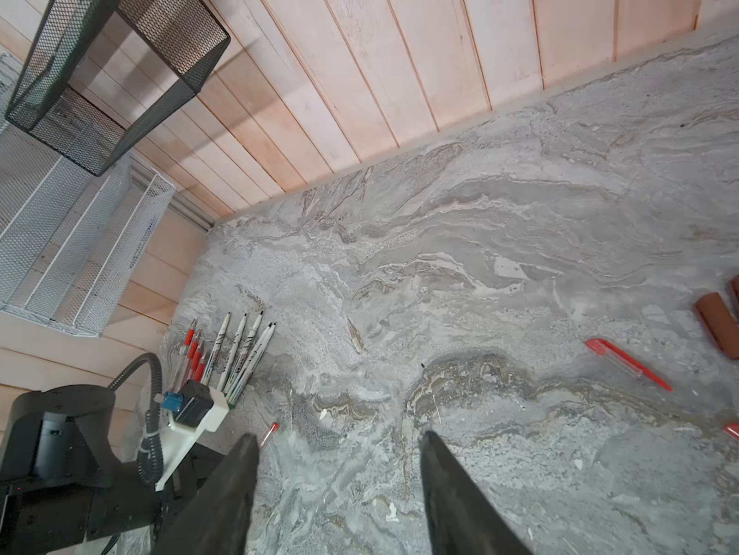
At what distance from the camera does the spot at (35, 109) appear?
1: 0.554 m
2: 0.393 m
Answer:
2
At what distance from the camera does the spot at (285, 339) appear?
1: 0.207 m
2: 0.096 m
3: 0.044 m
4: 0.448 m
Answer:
4
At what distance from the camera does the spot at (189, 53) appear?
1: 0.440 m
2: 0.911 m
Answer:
1
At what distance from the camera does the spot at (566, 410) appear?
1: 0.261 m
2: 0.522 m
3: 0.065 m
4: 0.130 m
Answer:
1
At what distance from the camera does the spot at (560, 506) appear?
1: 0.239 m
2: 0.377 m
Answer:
1
